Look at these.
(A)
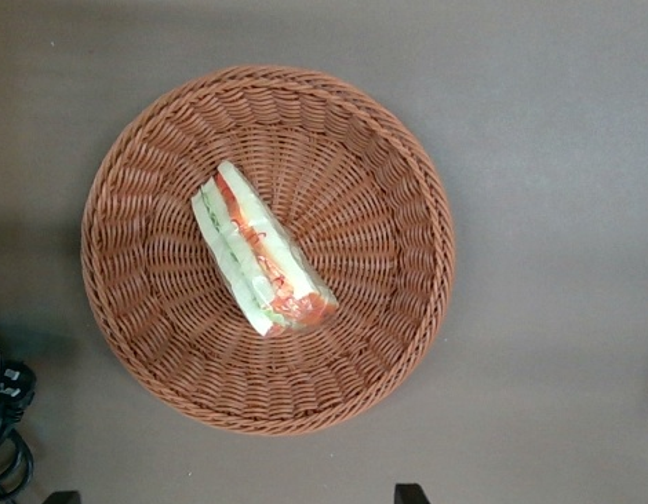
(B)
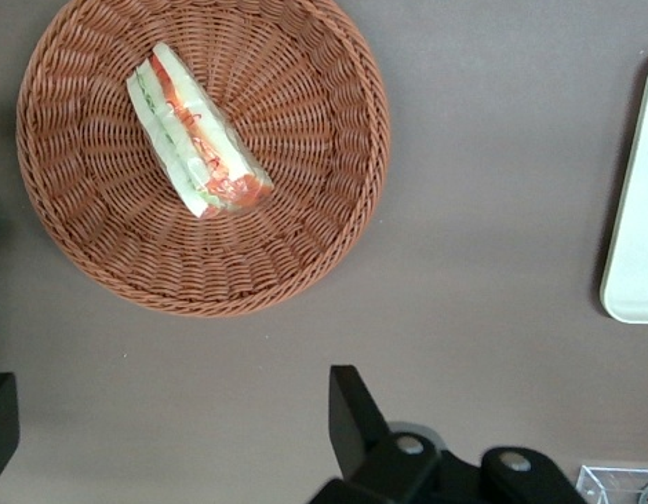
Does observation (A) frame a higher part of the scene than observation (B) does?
yes
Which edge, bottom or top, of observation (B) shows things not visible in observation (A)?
bottom
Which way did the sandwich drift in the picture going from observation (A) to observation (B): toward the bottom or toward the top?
toward the top
